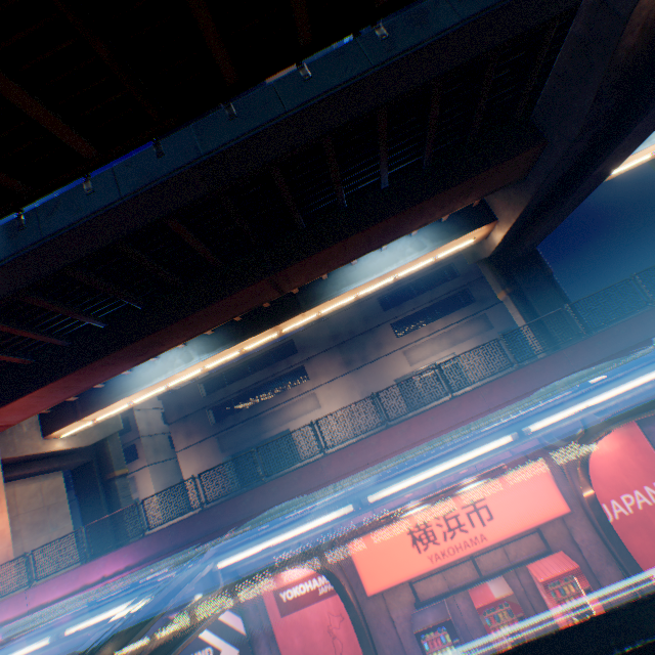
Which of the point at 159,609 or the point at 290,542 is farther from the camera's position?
the point at 290,542

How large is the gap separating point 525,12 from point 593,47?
82.3 inches

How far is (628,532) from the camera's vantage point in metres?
9.53

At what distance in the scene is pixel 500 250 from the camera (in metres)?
19.5

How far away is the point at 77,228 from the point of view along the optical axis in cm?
1004

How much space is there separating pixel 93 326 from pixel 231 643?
12331mm

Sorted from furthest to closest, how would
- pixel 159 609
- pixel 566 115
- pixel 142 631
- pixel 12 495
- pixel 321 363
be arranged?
pixel 321 363
pixel 12 495
pixel 566 115
pixel 159 609
pixel 142 631

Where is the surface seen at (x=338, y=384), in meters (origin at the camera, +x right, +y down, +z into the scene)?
(1.07, 5.63, 32.47)

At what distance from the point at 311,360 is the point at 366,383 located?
601 cm

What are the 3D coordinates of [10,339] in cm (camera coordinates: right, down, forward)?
(-1164, 43, 1203)

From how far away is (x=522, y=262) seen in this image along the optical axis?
67.9 ft

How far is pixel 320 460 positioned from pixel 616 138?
14.8 meters

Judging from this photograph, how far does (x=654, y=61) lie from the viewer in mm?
9117

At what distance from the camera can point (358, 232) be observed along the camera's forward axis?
12.3m

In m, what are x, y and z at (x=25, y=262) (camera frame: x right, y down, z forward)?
(-9.31, -2.00, 10.09)

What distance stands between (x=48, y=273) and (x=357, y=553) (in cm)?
1285

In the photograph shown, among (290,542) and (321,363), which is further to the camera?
(321,363)

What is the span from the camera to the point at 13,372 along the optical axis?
1341 centimetres

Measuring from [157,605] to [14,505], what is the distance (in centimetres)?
2227

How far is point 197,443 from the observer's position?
33.5 metres

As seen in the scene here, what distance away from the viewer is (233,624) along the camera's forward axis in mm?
10680

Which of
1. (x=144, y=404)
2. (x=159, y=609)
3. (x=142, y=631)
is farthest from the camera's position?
(x=144, y=404)

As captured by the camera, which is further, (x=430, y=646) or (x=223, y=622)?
(x=223, y=622)
